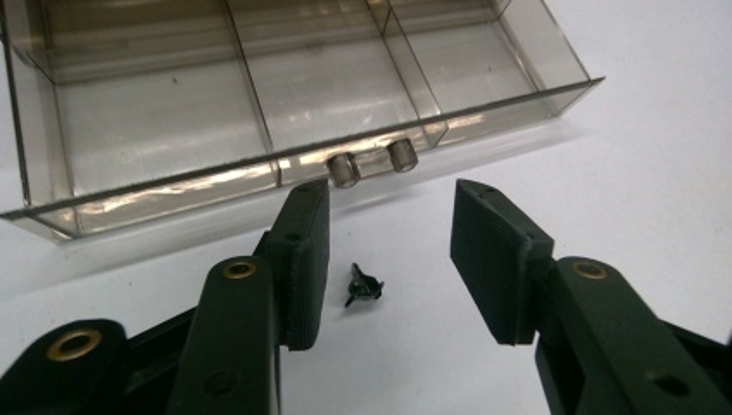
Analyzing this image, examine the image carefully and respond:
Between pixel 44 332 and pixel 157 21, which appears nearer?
pixel 44 332

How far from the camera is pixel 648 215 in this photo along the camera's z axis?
18.5 cm

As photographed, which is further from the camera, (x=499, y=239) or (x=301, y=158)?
(x=301, y=158)

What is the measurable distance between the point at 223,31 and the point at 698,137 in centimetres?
26.1

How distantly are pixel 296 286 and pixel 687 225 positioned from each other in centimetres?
20.9

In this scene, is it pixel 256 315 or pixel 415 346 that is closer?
pixel 256 315

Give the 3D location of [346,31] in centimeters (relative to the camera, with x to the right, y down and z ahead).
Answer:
(-1.0, -8.9, 19.0)

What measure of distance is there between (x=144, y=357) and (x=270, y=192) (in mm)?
95

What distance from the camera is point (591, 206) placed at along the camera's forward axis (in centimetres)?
18.0

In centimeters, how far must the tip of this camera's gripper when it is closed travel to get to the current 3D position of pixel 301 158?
4.5

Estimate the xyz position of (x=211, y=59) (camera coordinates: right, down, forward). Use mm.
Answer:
(-70, -67, 169)

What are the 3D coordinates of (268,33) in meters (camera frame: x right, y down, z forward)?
(-0.047, -0.084, 0.180)

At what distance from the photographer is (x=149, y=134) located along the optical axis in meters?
0.151

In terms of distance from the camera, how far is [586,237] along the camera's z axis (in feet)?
0.570

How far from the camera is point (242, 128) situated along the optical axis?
16.0 cm

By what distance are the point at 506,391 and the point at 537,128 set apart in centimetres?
12.6

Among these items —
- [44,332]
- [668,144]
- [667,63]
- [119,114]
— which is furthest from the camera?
[667,63]

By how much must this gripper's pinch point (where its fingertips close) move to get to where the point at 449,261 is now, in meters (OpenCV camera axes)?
(0.025, 0.015, 0.043)

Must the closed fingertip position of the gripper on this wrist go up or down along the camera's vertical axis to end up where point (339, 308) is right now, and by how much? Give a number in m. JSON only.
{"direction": "down", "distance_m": 0.031}

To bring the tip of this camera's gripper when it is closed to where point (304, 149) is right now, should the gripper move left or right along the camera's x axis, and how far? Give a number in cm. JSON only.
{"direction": "left", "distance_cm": 3.1}

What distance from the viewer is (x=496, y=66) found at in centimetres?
20.1

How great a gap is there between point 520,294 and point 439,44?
160 mm

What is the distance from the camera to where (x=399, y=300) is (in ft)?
0.482

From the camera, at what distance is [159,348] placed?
6.5 cm

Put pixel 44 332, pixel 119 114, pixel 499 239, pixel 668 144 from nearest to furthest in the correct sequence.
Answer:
1. pixel 499 239
2. pixel 44 332
3. pixel 119 114
4. pixel 668 144

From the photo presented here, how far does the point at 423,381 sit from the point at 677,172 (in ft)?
0.585

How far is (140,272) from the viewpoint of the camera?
13.3 centimetres
